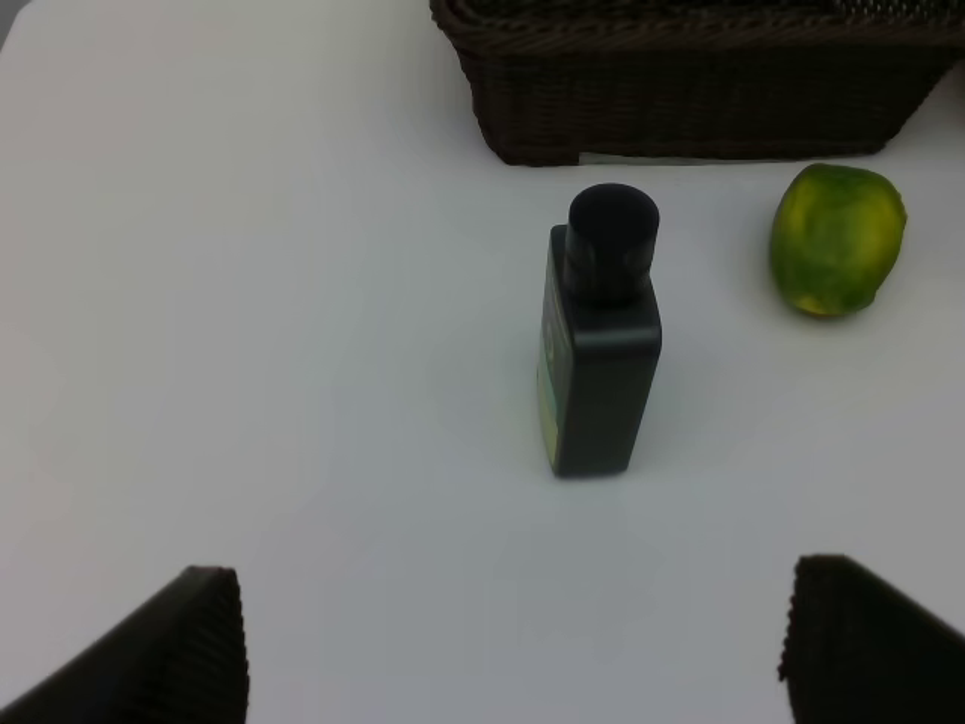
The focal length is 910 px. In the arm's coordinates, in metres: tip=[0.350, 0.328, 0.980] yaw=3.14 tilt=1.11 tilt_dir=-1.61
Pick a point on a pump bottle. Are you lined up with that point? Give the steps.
Pump bottle: at (597, 341)
Where the gripper would land if it went straight down: below the image
Offset right in the image: about 0.046 m
Offset up in the image: about 0.166 m
Image right, in the arm's axes = (cos(yaw), sin(yaw)) = (cos(3.14), sin(3.14)) = (-1.000, 0.002)
Image up, in the arm's axes = (-sin(yaw), cos(yaw)) = (-0.002, -1.000)
Move = offset right * image right + offset up * image up = 0.046 * (-1.000, 0.002) + 0.166 * (-0.002, -1.000) = (-0.046, -0.166) m
Target = tip + move = (0.350, 0.328) + (-0.046, -0.166) = (0.304, 0.162) m
Distance to move = sqrt((-0.046)^2 + (-0.166)^2) = 0.172 m
Lined up (within 0.02 m)? 0.172 >= 0.02, so no
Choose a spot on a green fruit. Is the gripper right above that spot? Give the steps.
Green fruit: at (836, 239)
Where the gripper would land if it went straight down: below the image
Offset right in the image: about 0.173 m
Offset up in the image: about 0.268 m
Image right, in the arm's axes = (cos(yaw), sin(yaw)) = (cos(3.14), sin(3.14)) = (-1.000, 0.002)
Image up, in the arm's axes = (-sin(yaw), cos(yaw)) = (-0.002, -1.000)
Move = offset right * image right + offset up * image up = 0.173 * (-1.000, 0.002) + 0.268 * (-0.002, -1.000) = (-0.174, -0.268) m
Target = tip + move = (0.350, 0.328) + (-0.174, -0.268) = (0.176, 0.060) m
Distance to move = sqrt((-0.174)^2 + (-0.268)^2) = 0.320 m
Lined up (within 0.02 m)? 0.320 >= 0.02, so no
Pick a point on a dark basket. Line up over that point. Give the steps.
Dark basket: at (694, 91)
Where the gripper would land if it went straight down: below the image
Offset right in the image: about 0.116 m
Offset up in the image: about 0.363 m
Image right, in the arm's axes = (cos(yaw), sin(yaw)) = (cos(3.14), sin(3.14)) = (-1.000, 0.002)
Image up, in the arm's axes = (-sin(yaw), cos(yaw)) = (-0.002, -1.000)
Move = offset right * image right + offset up * image up = 0.116 * (-1.000, 0.002) + 0.363 * (-0.002, -1.000) = (-0.117, -0.363) m
Target = tip + move = (0.350, 0.328) + (-0.117, -0.363) = (0.233, -0.035) m
Distance to move = sqrt((-0.117)^2 + (-0.363)^2) = 0.381 m
Lined up before the move (within 0.02 m)? 0.381 >= 0.02, so no
